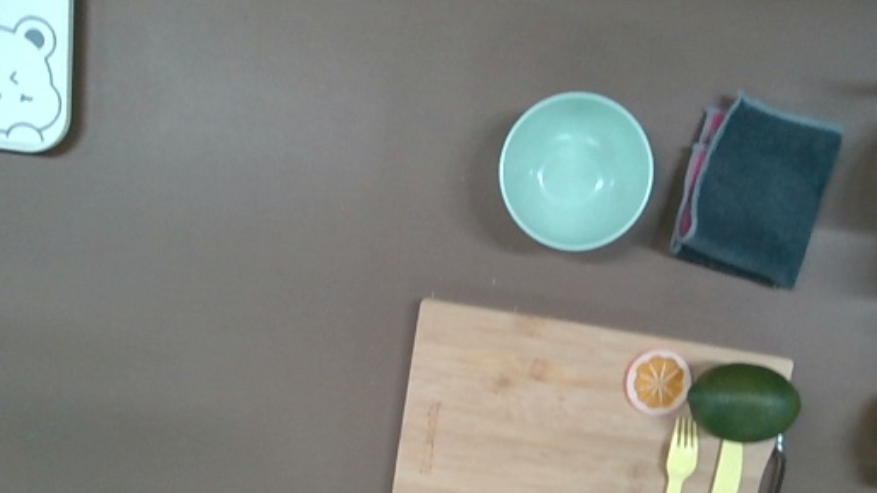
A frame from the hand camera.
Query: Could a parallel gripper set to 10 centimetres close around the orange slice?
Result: yes
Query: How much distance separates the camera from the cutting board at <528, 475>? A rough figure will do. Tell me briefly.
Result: 59 centimetres.
